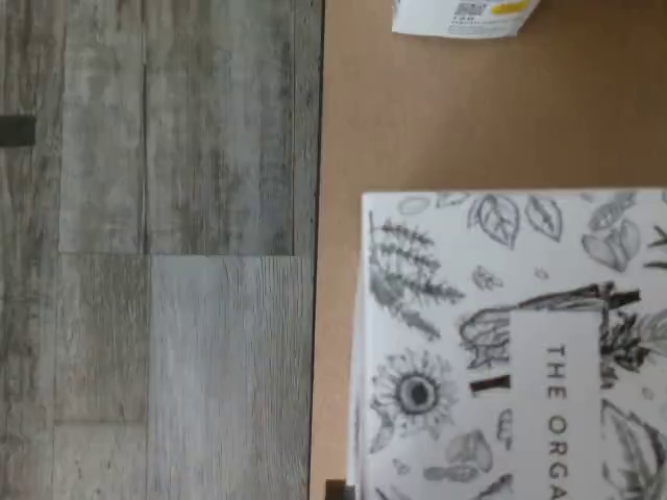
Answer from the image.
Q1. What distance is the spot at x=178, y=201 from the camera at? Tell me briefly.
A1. 36.6 centimeters or so.

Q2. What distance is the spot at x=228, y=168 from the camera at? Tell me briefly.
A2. Around 36.7 centimeters.

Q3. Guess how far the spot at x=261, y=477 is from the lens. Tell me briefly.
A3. 36.0 centimeters, roughly.

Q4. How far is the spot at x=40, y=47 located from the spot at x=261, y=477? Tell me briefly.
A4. Best guess: 28.1 centimeters.

